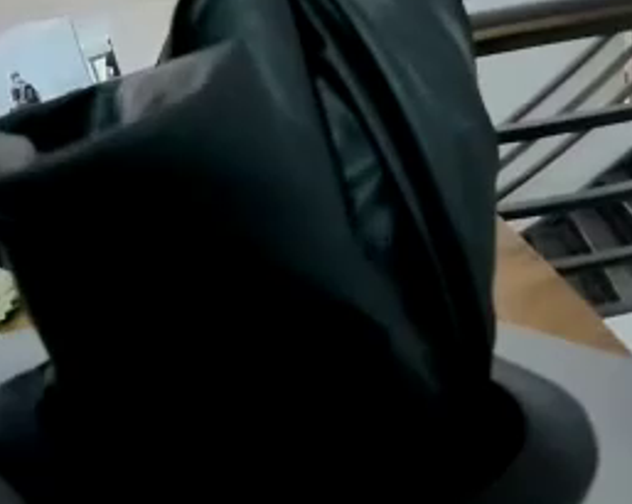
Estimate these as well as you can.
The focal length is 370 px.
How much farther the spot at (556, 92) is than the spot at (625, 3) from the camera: 1.27 m.
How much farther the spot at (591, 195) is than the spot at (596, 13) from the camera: 0.22 m.
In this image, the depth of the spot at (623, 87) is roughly 1.62 m.
